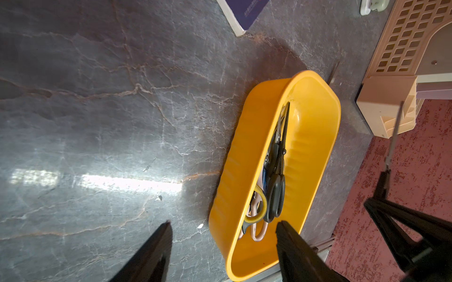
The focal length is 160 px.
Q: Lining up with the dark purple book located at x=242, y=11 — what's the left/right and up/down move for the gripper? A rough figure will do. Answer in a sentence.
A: You'd go 2 centimeters right and 12 centimeters up.
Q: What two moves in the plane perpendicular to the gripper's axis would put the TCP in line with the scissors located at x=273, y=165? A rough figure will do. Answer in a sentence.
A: The gripper should go 8 centimeters right and 5 centimeters down.
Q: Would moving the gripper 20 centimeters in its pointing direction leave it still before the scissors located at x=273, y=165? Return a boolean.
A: False
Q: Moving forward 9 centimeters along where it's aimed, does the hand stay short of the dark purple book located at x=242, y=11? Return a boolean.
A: True
